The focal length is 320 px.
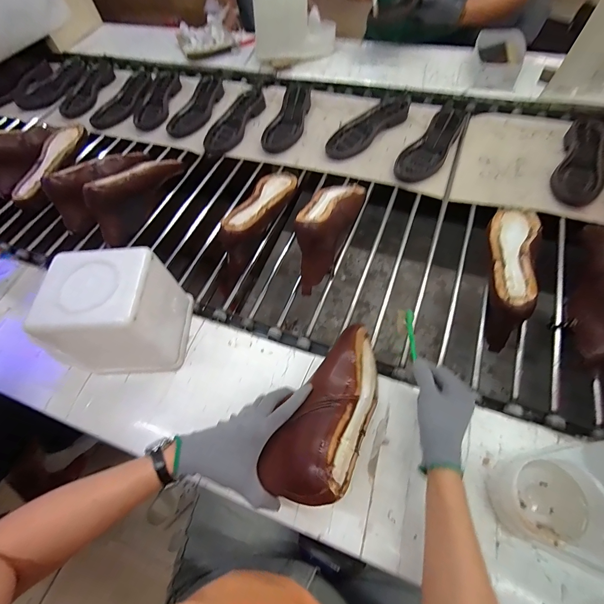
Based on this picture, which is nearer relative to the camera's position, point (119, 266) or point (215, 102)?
point (119, 266)

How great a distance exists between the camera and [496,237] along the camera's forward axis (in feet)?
1.976

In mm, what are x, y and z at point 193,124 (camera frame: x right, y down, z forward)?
(-327, -536, 979)

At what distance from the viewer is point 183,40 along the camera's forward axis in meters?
1.178

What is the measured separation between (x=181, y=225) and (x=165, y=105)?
0.525m

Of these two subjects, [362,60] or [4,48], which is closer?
[362,60]

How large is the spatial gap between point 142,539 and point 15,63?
1728 millimetres

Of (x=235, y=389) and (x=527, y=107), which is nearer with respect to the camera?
(x=235, y=389)

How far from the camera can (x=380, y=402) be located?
1.629ft

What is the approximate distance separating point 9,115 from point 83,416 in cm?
122.5

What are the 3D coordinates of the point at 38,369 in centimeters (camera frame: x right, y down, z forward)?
(-46.7, 11.9, 57.3)

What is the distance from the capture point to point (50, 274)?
45.7 cm

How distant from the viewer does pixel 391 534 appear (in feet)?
1.355

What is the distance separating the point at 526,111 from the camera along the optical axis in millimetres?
864

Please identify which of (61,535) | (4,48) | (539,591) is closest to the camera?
(61,535)

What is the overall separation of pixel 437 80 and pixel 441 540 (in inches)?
42.32

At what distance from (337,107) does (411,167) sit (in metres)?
0.323

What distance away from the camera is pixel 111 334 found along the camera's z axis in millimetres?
430

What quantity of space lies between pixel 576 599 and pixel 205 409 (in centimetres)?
51.5

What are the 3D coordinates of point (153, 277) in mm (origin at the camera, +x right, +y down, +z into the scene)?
(-216, -35, 472)

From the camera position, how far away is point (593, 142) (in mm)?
752

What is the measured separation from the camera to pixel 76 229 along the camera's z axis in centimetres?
78.8

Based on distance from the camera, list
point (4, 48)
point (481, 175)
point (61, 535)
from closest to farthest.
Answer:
point (61, 535)
point (481, 175)
point (4, 48)
